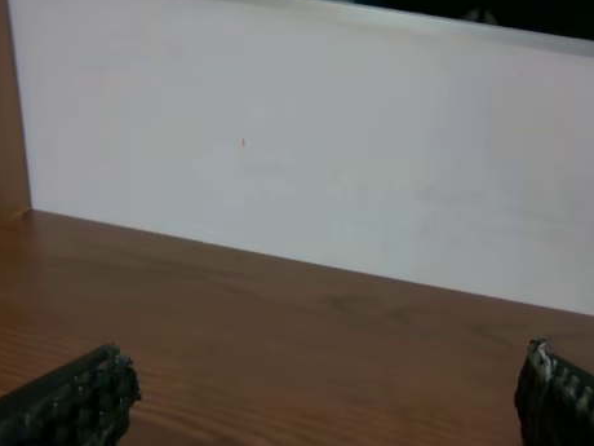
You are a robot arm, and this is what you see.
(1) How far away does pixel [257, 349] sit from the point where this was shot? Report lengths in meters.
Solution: 0.448 m from the camera.
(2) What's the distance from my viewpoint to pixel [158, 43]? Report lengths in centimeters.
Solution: The depth is 59.2 cm.
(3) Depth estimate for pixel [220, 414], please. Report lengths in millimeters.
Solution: Its depth is about 362 mm.
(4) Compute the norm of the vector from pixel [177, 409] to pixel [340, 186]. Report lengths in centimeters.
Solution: My estimate is 36.3 cm.
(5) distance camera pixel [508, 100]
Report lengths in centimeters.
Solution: Close to 53.1 cm.
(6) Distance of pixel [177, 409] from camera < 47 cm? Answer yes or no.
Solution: Yes
